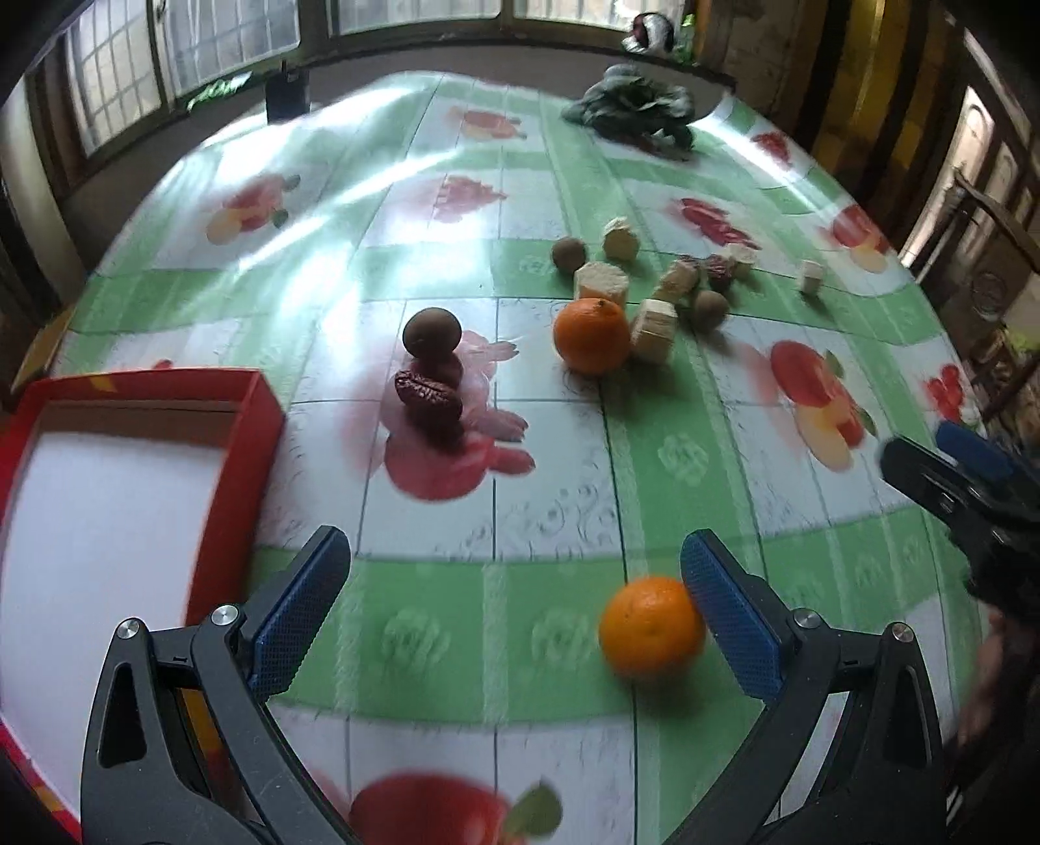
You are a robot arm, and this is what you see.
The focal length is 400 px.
Prompt: For grasp planning: is the width of the brown fruit at <431, 335> less than 6 centimeters? Answer in JSON.
Response: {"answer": true}

Prompt: For the brown fruit at <431, 335> to reach the location of the orange at <651, 626>, what distances along the camera's left/right, up/down and forward/back are needed? Give it in centimetres. Count right and up and forward as positive. Answer in JSON.
Response: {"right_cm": 7.5, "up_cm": -9.5, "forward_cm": -7.0}

